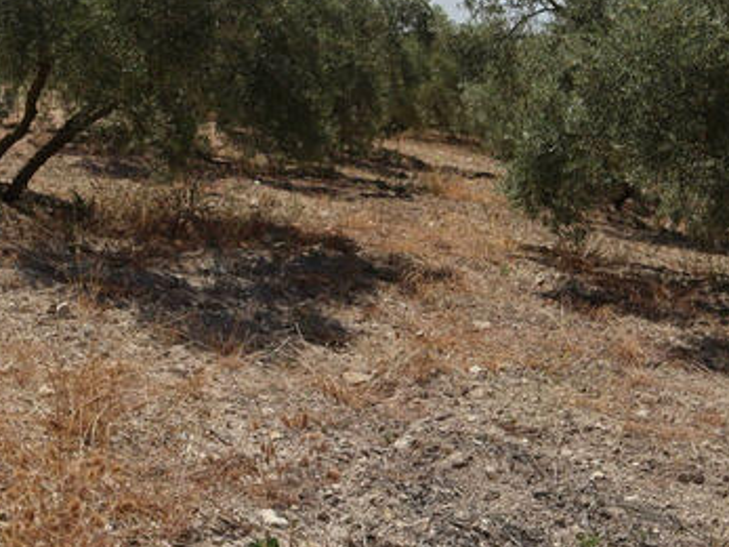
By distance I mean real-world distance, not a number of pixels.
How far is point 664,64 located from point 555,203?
116 inches

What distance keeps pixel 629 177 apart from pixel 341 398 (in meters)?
5.52

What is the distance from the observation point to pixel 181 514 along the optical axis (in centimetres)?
601

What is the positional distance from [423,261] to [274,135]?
298 centimetres

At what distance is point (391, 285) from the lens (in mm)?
12480

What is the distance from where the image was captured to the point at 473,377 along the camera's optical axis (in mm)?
9360

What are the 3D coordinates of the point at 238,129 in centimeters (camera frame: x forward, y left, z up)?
(1503, 196, 223)

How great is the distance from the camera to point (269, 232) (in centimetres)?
1443

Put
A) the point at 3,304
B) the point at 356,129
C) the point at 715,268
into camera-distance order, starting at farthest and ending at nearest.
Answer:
the point at 356,129, the point at 715,268, the point at 3,304

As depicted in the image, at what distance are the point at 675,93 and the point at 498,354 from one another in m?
3.83

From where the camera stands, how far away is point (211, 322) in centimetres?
1003

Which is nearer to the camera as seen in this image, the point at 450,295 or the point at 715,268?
the point at 450,295

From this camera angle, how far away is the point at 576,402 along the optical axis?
9078mm

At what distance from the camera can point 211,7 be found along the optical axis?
12.3 meters

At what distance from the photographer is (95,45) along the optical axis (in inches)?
461

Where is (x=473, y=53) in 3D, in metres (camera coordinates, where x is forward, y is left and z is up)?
(19.57, -2.17, 4.39)

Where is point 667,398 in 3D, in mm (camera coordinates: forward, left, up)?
(9709, -2814, -1139)

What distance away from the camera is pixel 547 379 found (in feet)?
31.7

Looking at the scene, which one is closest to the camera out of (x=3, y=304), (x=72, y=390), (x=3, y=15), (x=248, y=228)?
(x=72, y=390)

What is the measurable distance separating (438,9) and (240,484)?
1083 inches

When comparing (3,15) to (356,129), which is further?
(356,129)

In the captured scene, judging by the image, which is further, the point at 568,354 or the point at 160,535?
the point at 568,354

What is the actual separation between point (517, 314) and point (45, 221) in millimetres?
6146
